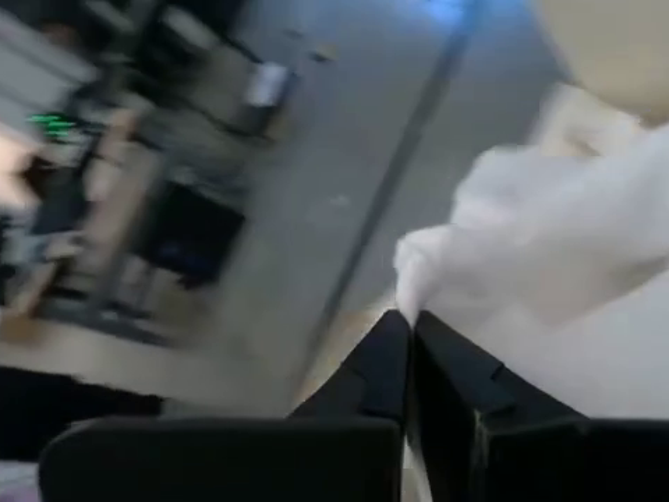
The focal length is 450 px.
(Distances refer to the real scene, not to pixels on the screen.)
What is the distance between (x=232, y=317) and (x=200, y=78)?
1.803 m

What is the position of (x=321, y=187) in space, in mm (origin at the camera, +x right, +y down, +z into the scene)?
(-68, -343, 2461)

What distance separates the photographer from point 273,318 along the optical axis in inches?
91.22

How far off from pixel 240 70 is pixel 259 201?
1082mm

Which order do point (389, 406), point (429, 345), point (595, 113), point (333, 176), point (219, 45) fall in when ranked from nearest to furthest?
point (389, 406), point (429, 345), point (595, 113), point (333, 176), point (219, 45)

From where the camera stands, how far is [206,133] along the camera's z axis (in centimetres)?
319.5

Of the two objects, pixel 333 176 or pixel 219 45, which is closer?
pixel 333 176

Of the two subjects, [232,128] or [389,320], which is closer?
[389,320]

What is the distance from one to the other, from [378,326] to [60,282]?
3.132m

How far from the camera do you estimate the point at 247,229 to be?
2884mm

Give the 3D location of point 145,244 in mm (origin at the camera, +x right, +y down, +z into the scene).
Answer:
(-1076, -35, 2653)

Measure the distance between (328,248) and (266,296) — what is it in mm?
473

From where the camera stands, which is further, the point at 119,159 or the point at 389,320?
the point at 119,159

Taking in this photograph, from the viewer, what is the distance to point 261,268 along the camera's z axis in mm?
2582

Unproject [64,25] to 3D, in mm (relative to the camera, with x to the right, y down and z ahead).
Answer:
(-1849, -1548, 3221)

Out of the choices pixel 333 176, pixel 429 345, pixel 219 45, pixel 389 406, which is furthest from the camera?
pixel 219 45

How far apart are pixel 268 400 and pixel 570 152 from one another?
1.939 meters

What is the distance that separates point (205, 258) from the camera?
2800 millimetres

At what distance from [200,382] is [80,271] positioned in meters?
1.002

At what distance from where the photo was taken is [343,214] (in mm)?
2237

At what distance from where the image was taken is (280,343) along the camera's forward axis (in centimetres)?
219.3

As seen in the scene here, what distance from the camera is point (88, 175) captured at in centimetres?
277.3

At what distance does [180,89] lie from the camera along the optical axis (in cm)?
331.4
